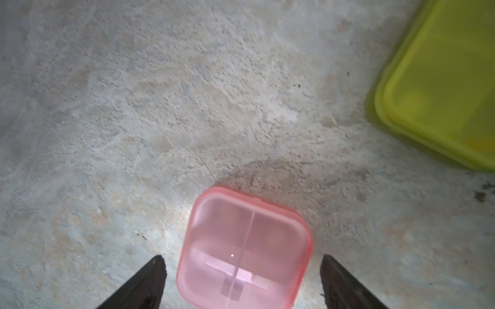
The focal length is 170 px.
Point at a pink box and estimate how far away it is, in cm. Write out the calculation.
Location: (248, 247)
Edge pixels: (185, 239), (303, 276)
Size in the image = sqrt((303 - 185)^2 + (276 - 239)^2) = 124 px
True size ≈ 8.4 cm
Depth = focal length * true size / size in the image = 170 * 8.4 / 124 = 11.5 cm
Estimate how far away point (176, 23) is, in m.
0.117
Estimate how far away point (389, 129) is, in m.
0.101
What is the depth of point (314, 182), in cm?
11.1
